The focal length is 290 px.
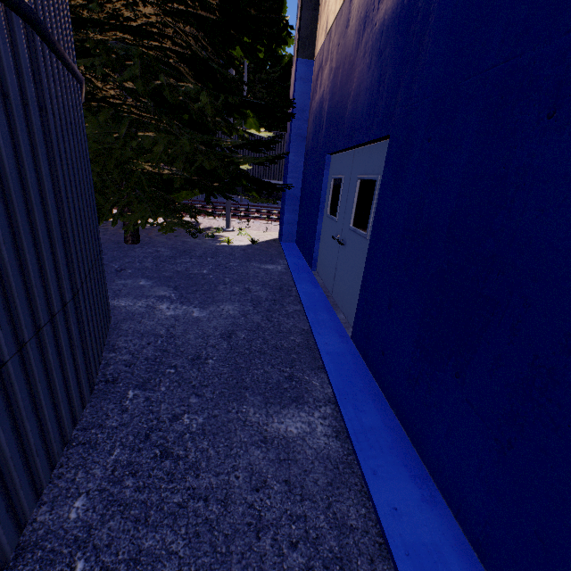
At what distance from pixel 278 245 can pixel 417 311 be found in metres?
7.01

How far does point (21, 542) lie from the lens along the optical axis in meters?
1.58

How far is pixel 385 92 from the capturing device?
10.5ft

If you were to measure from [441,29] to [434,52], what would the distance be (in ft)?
0.45

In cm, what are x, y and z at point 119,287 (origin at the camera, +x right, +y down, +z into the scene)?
(-285, 4, 491)

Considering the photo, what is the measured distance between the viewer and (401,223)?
272 centimetres

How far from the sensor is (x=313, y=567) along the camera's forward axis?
1587 mm

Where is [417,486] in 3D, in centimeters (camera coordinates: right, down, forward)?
(94, 143, 203)

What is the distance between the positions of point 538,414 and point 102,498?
99.5 inches

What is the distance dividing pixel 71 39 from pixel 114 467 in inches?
151

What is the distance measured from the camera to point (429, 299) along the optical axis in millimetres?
2229

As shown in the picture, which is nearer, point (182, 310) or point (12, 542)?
point (12, 542)

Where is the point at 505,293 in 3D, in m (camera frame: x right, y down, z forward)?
(1.21, 0.05, 1.57)

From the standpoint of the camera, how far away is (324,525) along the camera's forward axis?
1.79 metres

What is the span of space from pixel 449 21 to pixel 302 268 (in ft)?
16.5

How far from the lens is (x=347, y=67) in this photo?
15.4ft

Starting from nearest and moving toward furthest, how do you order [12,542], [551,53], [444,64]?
[551,53] → [12,542] → [444,64]

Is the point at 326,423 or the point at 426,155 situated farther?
the point at 326,423

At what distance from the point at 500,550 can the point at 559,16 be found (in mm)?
2700

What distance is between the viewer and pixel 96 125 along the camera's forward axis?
5164 mm

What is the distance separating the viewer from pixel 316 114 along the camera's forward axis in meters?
7.09

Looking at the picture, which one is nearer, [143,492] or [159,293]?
[143,492]

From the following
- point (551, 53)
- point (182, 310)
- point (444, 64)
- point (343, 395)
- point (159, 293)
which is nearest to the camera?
point (551, 53)
